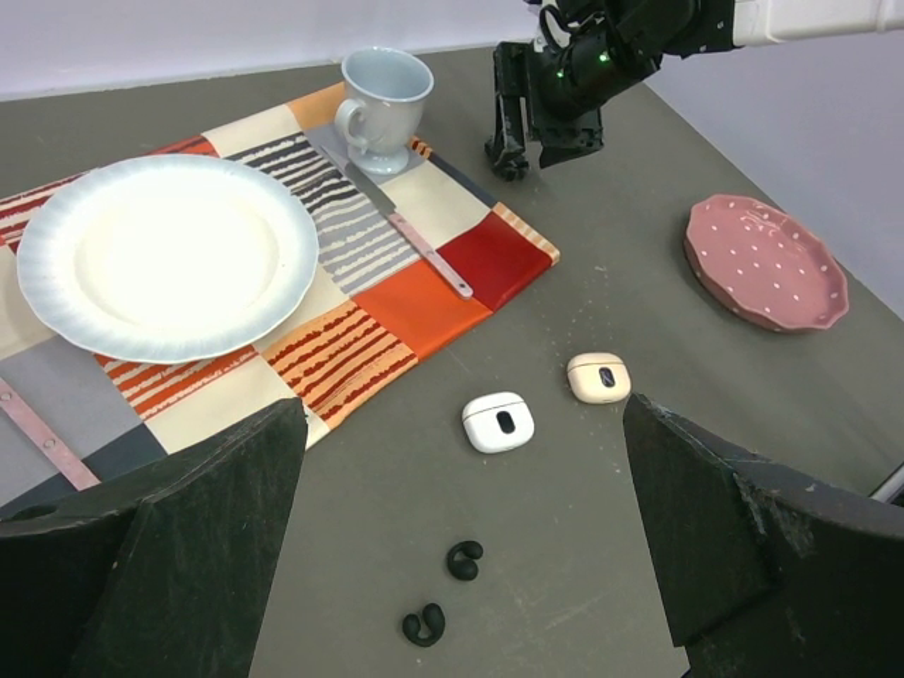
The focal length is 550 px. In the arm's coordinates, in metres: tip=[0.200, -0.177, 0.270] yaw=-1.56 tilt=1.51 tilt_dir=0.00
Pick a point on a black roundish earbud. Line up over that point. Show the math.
Black roundish earbud: at (434, 620)
Going straight down, the gripper lands at: (374, 601)
Gap right in the image ~ 0.038 m
Gap up in the image ~ -0.010 m
Image right, in the arm's axes = (cos(yaw), sin(yaw)) = (cos(-1.56), sin(-1.56)) = (0.011, -1.000)
Image up, in the arm's axes = (-sin(yaw), cos(yaw)) = (1.000, 0.011)
Move = gap right * image right + gap up * image up = 0.038 * (0.011, -1.000) + (-0.010) * (1.000, 0.011) = (-0.010, -0.038) m
Target = tip + move = (0.200, -0.177) + (-0.010, -0.038) = (0.190, -0.215) m
Distance to move = sqrt((-0.010)**2 + (-0.038)**2) = 0.039 m
Lined up to begin with (within 0.02 m)? 0.039 >= 0.02, so no
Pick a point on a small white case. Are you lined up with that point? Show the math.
Small white case: at (497, 420)
Going straight down, the gripper lands at: (374, 601)
Gap right in the image ~ 0.078 m
Gap up in the image ~ 0.127 m
Image right, in the arm's axes = (cos(yaw), sin(yaw)) = (cos(-1.56), sin(-1.56)) = (0.011, -1.000)
Image up, in the arm's axes = (-sin(yaw), cos(yaw)) = (1.000, 0.011)
Move = gap right * image right + gap up * image up = 0.078 * (0.011, -1.000) + 0.127 * (1.000, 0.011) = (0.128, -0.077) m
Target = tip + move = (0.200, -0.177) + (0.128, -0.077) = (0.328, -0.254) m
Distance to move = sqrt(0.128**2 + (-0.077)**2) = 0.149 m
Lined up (within 0.02 m)? 0.149 >= 0.02, so no
